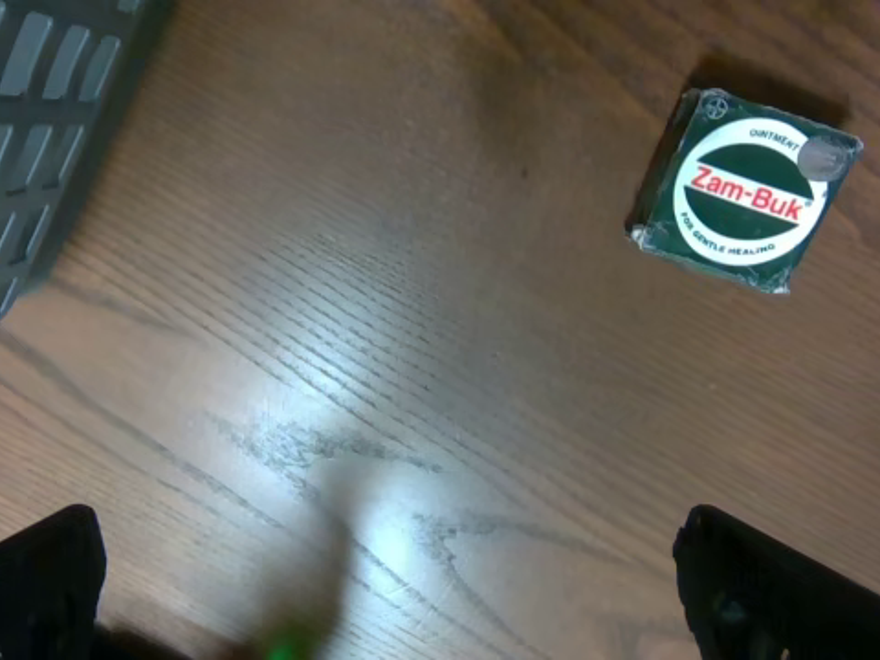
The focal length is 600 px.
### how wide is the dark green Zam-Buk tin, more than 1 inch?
yes

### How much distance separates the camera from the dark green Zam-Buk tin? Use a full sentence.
The dark green Zam-Buk tin appears at a camera distance of 9.0 inches.

